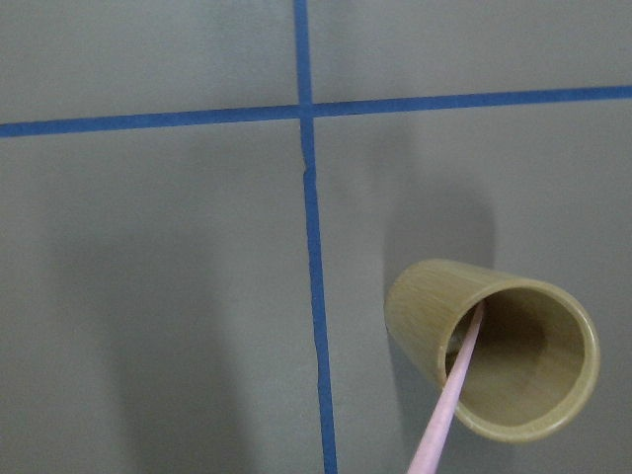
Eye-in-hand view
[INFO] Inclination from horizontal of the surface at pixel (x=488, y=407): 88 deg
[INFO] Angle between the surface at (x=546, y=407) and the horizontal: 88 deg
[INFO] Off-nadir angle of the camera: 4 deg
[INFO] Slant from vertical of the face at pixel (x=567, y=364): 2 deg
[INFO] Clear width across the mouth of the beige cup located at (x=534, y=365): 7.4 cm
